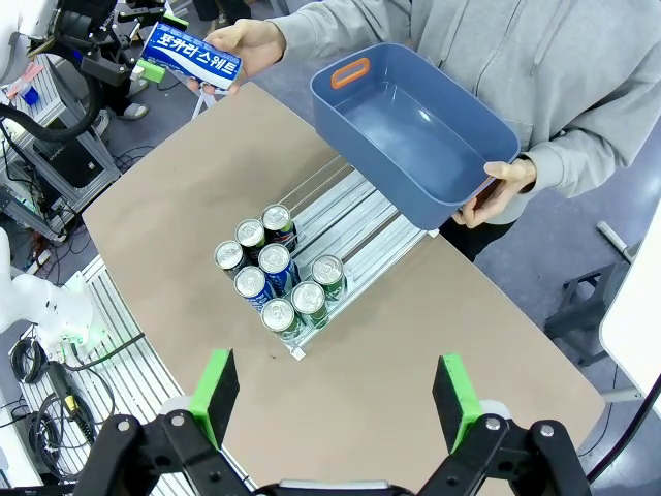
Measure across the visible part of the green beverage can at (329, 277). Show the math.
Real span ≈ 4.5 cm
Edge pixels: (315, 281), (344, 274)
Span in the image = √((344 - 315)² + (281 - 274)²) = 30 px
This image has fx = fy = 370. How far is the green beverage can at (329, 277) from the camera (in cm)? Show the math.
Depth = focal length · real span / span in the image = 370 · 4.5 / 30 = 55.5 cm
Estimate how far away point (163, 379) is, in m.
0.793
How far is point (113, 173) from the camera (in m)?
1.797
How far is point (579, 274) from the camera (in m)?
1.568
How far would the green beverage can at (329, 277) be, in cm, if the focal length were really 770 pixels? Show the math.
Depth = focal length · real span / span in the image = 770 · 4.5 / 30 = 115.5 cm
